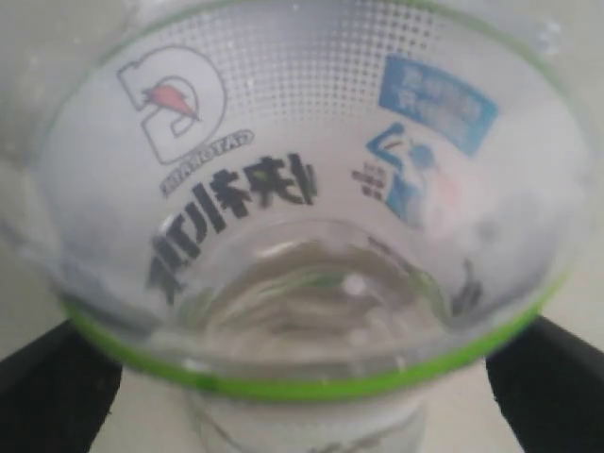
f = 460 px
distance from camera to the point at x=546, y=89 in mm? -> 291
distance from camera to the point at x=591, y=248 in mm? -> 218
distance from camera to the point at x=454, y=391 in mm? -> 181
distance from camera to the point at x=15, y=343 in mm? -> 199
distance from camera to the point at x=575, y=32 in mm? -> 331
